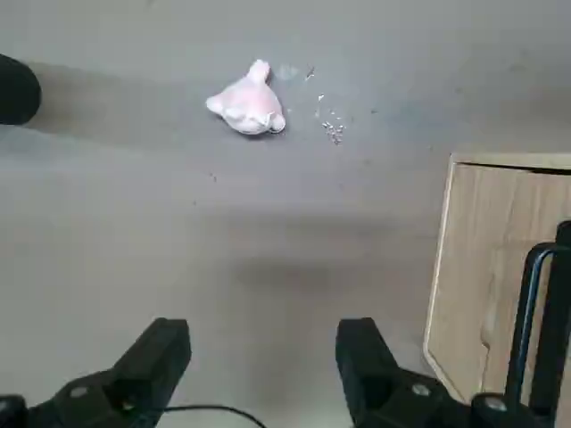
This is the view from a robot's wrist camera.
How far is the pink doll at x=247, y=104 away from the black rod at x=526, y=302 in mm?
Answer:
approximately 375 millimeters
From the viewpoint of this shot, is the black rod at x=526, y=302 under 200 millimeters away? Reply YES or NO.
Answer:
NO
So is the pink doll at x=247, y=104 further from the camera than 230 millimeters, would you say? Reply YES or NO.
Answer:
YES
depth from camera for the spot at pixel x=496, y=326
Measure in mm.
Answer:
approximately 395 millimeters
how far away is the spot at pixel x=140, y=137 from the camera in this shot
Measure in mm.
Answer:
approximately 518 millimeters
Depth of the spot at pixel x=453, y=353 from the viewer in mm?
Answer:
approximately 489 millimeters
